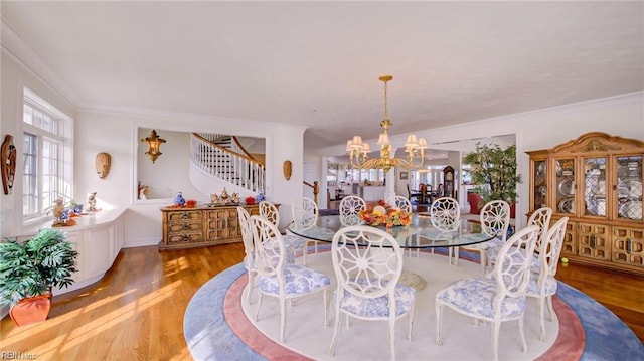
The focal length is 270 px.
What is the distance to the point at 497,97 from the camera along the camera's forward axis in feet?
12.3

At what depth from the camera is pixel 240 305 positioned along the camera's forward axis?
8.66 ft

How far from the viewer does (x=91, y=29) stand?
7.04ft

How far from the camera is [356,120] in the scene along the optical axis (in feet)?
17.2

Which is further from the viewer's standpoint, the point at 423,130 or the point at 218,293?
the point at 423,130

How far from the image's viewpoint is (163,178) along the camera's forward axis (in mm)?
6461

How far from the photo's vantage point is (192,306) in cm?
264

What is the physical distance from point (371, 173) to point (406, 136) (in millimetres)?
10297

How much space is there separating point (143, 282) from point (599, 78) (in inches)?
226

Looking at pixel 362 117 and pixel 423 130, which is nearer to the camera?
pixel 362 117

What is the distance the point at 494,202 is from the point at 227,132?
4633mm

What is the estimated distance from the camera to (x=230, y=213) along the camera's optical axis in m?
5.07

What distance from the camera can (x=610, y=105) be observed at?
12.6 ft

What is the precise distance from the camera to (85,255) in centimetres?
303

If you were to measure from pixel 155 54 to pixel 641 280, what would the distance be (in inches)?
234

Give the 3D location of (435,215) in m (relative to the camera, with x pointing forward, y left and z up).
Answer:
(3.91, -1.62, -0.50)

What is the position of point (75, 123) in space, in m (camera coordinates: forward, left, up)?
(4.24, 3.81, 0.89)

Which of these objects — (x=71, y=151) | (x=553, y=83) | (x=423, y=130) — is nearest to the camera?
(x=553, y=83)

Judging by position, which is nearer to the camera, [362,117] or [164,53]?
[164,53]

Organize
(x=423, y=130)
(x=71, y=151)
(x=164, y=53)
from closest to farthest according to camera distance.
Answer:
(x=164, y=53), (x=71, y=151), (x=423, y=130)

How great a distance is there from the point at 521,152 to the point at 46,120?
286 inches

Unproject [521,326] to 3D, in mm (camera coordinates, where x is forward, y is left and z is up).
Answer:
(1918, -1399, -1022)

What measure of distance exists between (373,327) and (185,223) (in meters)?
3.74
